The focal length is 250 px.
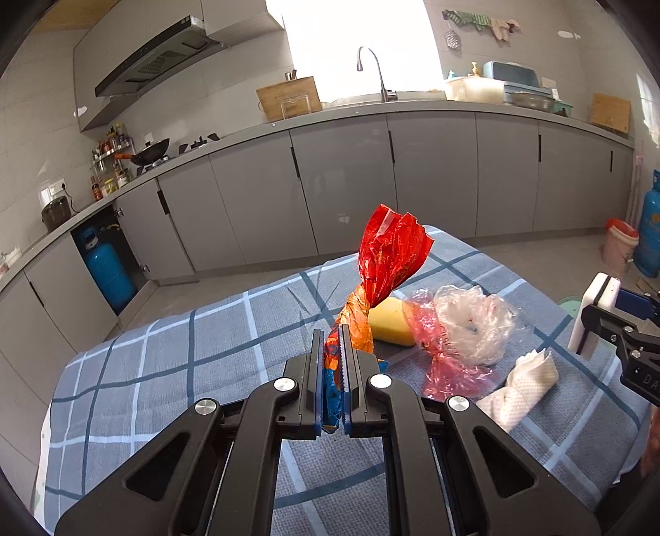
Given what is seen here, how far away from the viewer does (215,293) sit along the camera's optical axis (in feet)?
4.586

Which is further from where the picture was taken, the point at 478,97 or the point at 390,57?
the point at 390,57

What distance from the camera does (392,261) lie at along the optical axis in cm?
16.9

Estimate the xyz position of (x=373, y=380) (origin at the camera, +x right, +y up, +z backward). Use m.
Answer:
(0.015, -0.035, -0.076)

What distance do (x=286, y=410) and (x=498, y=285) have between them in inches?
14.54

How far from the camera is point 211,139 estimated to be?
51.74 inches

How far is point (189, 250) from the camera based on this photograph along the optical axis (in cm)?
140.2

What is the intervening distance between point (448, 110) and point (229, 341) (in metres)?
1.167

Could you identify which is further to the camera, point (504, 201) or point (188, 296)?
point (188, 296)

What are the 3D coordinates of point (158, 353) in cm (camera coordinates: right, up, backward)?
(-27.4, -13.5, -33.3)

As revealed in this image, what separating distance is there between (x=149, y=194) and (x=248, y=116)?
2.681 ft

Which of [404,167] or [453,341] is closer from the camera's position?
[453,341]

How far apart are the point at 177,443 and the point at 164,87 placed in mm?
2253

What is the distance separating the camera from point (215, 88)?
4.290 ft

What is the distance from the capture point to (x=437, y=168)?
1024 millimetres

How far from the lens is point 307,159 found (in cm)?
106.7

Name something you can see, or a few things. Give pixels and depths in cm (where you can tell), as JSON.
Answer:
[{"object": "yellow sponge", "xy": [390, 322], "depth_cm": 27.8}, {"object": "crumpled clear plastic bag", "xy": [474, 325]}]

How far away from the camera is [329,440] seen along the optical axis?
0.661ft
